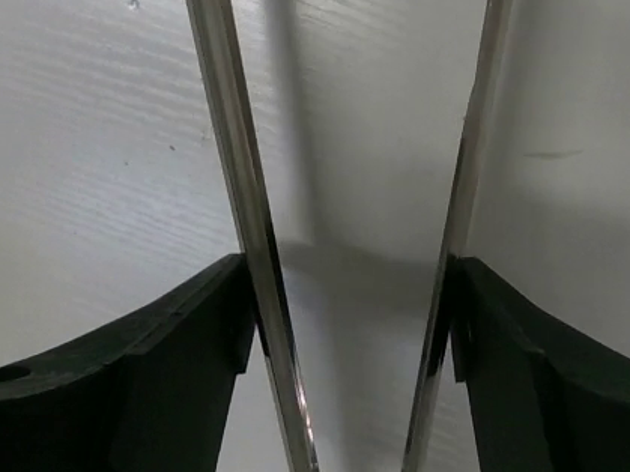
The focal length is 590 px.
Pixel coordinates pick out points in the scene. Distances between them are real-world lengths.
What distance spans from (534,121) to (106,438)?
0.107 meters

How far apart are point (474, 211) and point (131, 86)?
95 millimetres

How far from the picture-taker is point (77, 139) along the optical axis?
16.7 centimetres

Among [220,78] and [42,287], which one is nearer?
[220,78]

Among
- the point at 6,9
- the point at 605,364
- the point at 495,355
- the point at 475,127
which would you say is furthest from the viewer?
the point at 6,9

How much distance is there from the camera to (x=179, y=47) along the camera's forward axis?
150mm

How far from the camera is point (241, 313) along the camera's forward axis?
0.482 ft

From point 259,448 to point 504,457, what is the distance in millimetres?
104

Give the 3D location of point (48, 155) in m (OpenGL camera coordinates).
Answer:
(-0.074, 0.023, -0.172)

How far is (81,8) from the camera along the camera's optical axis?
154 mm

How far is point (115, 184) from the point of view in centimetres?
16.9

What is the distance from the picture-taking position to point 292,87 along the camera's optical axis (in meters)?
0.146

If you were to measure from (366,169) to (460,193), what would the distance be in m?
0.024

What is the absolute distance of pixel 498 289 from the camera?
11.6cm

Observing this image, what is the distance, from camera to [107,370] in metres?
0.082

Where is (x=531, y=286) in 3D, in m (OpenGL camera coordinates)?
(0.055, -0.013, -0.145)

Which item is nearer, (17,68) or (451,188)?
(451,188)

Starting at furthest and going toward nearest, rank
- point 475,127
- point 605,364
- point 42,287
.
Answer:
point 42,287 > point 475,127 > point 605,364

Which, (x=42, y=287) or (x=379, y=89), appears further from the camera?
(x=42, y=287)

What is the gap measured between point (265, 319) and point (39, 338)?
0.081 metres

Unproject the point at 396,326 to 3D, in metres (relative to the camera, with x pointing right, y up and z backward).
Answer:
(0.022, -0.024, -0.160)

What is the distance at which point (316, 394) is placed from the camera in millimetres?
174

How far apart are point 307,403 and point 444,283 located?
58mm
